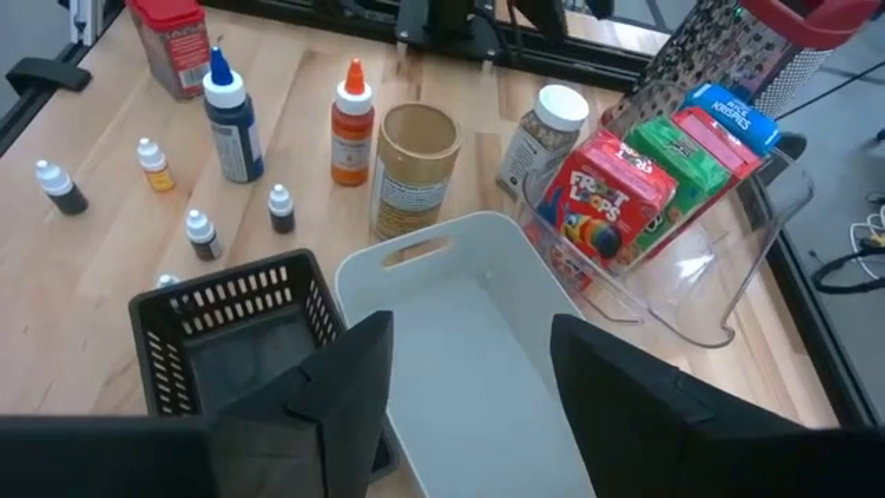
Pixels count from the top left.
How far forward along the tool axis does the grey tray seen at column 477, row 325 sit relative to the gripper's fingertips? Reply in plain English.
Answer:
About 0.222 m along the axis.
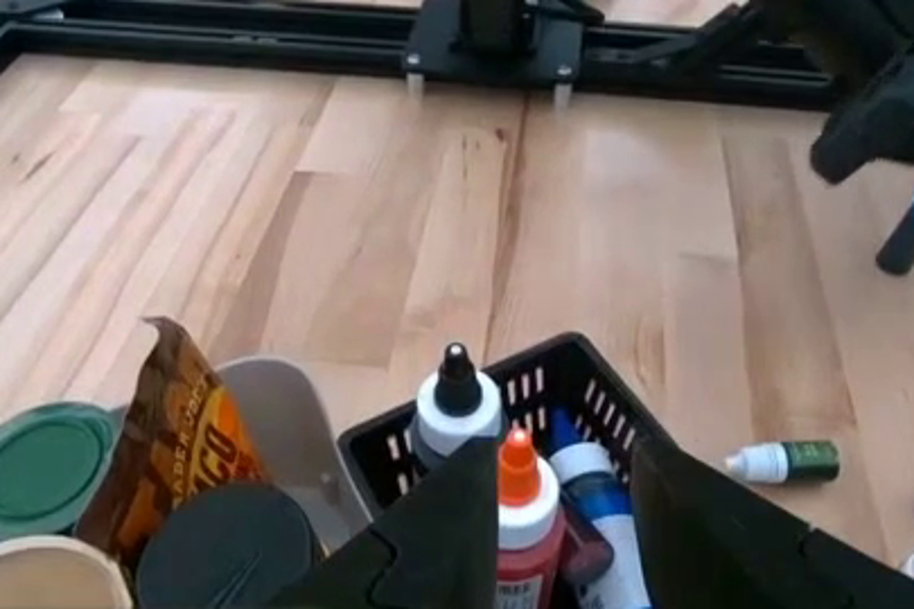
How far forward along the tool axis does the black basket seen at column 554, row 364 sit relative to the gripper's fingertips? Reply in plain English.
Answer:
About 0.197 m along the axis.
